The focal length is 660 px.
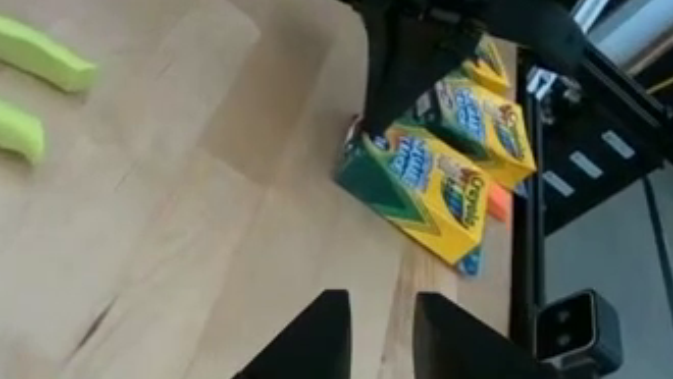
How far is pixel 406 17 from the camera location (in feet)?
1.302

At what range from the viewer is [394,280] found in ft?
1.286

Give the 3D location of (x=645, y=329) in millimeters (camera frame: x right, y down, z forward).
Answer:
(1108, 503, 2385)

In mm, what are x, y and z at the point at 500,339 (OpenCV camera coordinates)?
(22, 20, 87)

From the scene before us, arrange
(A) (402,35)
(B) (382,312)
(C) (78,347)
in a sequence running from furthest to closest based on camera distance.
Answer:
1. (A) (402,35)
2. (B) (382,312)
3. (C) (78,347)

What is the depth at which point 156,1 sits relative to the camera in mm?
399

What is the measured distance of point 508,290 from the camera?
45.9 centimetres

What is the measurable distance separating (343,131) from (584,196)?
19.93 inches

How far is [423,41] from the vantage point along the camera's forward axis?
392 mm

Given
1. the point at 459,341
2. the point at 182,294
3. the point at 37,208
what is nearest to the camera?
the point at 459,341

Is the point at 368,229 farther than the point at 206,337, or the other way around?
the point at 368,229

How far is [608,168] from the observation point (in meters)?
0.808

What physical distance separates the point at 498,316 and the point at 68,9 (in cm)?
32.0

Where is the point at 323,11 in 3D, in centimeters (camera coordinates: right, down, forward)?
(-1.1, -13.6, 50.8)

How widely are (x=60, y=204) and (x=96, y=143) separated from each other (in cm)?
4.2

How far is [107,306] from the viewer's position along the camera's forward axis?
271 millimetres

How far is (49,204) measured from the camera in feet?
0.922

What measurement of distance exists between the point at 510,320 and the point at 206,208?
0.737 ft

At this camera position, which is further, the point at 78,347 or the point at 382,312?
the point at 382,312

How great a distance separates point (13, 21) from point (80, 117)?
0.052m

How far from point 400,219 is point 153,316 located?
18.3 centimetres

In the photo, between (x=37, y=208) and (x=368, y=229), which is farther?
(x=368, y=229)

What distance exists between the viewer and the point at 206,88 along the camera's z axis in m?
0.381
